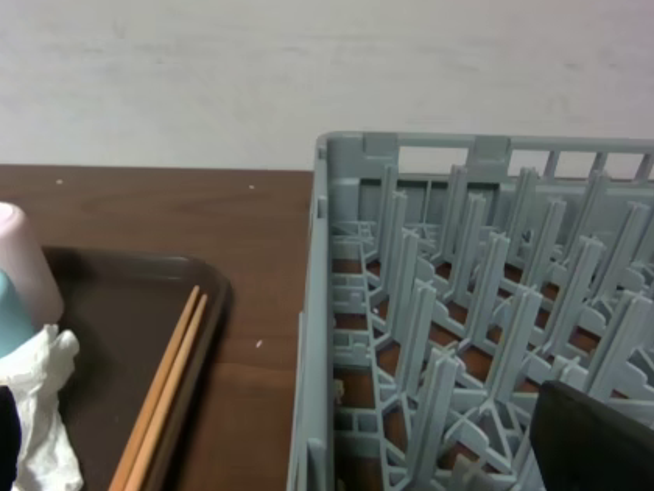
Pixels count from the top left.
Going by depth from the camera, is point (369, 220) the nearer one relative to point (422, 130)?
A: No B: Yes
B

depth from camera for point (301, 170)
A: 607 mm B: 175 mm C: 94 mm D: 326 mm
A

Point (494, 49) or point (530, 367), farther from camera?
A: point (530, 367) B: point (494, 49)
B

Based on this photo, what's the distance between point (422, 130) and point (369, 220)?
A: 181 mm B: 301 mm
A

What depth does the camera see point (457, 293) at?
A: 392 mm B: 179 mm C: 265 mm D: 121 mm
A

What's the depth to point (404, 187)?
A: 444 mm B: 301 mm
A

